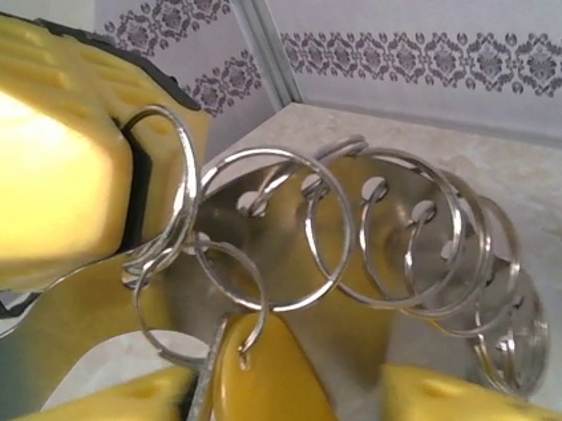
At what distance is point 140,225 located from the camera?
0.073 metres

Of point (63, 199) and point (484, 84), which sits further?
point (484, 84)

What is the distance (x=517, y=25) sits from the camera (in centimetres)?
51.4

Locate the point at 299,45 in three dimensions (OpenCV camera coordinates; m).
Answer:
(0.029, -0.258, 0.810)

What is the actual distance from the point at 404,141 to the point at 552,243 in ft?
0.818

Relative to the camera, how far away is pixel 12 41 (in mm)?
96

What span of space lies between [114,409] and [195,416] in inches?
0.51

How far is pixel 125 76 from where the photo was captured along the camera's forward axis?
109 mm

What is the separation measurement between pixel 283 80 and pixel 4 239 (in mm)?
839

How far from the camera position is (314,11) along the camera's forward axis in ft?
2.416

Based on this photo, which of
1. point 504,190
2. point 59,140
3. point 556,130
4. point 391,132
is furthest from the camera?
point 391,132

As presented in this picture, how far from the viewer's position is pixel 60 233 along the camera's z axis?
0.233ft

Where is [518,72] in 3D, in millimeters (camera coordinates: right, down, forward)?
(254, -148, 546)

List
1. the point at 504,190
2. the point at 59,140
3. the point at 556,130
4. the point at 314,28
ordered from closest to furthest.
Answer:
the point at 59,140
the point at 504,190
the point at 556,130
the point at 314,28

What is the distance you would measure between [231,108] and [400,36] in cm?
32.3

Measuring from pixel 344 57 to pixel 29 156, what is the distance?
28.31 inches

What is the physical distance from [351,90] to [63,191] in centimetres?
74.2

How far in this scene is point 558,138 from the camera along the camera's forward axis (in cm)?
54.7

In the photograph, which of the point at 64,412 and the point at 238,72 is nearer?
the point at 64,412

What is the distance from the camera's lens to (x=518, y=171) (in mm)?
515

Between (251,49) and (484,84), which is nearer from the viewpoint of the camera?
(484,84)

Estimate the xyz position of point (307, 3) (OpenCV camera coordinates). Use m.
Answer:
(0.038, -0.297, 0.736)

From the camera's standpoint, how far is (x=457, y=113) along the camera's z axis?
2.120 feet
